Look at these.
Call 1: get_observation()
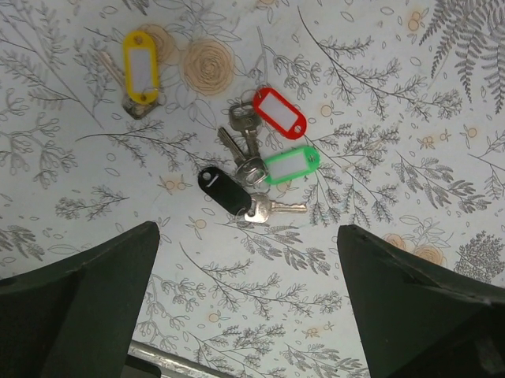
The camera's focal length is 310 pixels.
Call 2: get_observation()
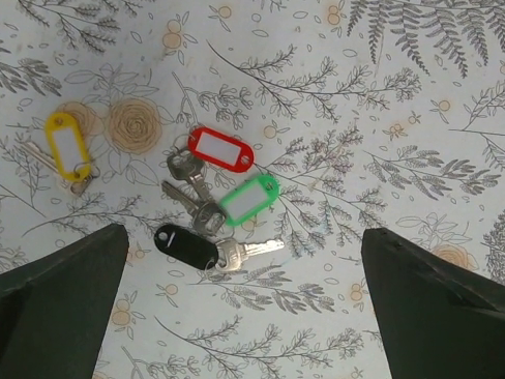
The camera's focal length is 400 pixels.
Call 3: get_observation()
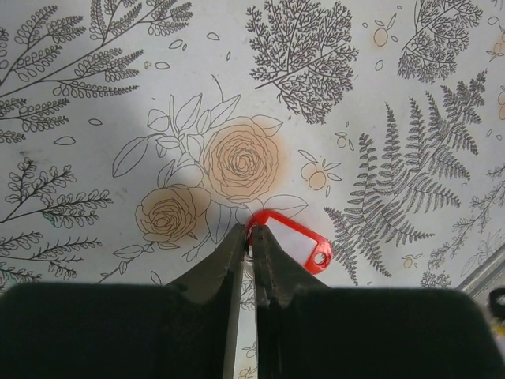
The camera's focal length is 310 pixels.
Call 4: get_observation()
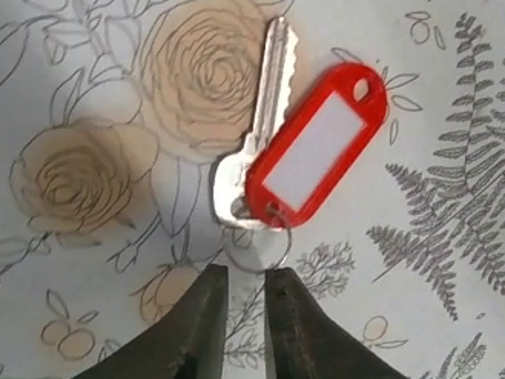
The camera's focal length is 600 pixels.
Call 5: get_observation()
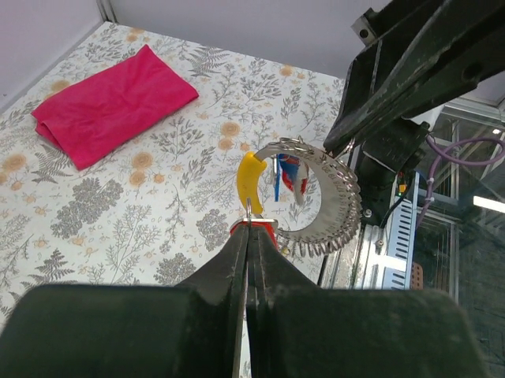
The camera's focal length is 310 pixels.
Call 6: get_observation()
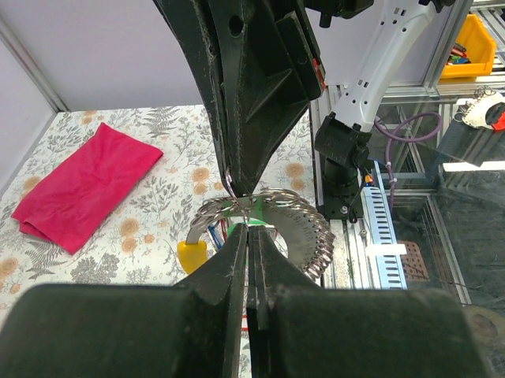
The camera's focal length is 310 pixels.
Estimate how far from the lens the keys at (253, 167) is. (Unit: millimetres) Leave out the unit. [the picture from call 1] 243
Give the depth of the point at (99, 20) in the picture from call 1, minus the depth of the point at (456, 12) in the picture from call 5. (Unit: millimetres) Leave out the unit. 61
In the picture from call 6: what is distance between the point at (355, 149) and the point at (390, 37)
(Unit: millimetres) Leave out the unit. 168
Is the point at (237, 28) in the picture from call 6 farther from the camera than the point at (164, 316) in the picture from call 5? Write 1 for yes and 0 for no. 1
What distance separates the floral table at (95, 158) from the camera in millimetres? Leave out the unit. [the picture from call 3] 121
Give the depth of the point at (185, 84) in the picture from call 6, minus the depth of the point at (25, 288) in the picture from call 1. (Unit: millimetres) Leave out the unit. 763
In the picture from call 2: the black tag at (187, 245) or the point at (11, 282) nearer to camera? point at (11, 282)
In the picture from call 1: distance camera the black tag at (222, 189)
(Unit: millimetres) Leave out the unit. 242
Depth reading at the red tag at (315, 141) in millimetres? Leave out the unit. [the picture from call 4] 155
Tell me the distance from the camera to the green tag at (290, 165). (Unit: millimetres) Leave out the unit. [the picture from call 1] 246
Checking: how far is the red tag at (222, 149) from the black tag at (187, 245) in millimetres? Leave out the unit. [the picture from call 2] 73
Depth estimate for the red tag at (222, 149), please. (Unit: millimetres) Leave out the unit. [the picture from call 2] 286
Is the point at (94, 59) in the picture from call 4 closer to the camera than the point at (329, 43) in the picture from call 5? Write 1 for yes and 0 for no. 1
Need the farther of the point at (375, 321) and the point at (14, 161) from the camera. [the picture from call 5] point at (14, 161)
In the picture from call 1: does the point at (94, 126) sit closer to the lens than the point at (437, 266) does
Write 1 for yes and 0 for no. 0
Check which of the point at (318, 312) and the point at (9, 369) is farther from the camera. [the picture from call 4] point at (9, 369)
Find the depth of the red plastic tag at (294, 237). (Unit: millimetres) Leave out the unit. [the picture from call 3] 165
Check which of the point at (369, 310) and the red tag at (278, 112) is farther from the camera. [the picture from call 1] red tag at (278, 112)
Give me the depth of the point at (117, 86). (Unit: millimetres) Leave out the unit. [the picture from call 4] 135
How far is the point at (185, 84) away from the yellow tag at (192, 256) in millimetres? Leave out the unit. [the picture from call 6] 757
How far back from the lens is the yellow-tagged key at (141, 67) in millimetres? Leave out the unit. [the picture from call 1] 214
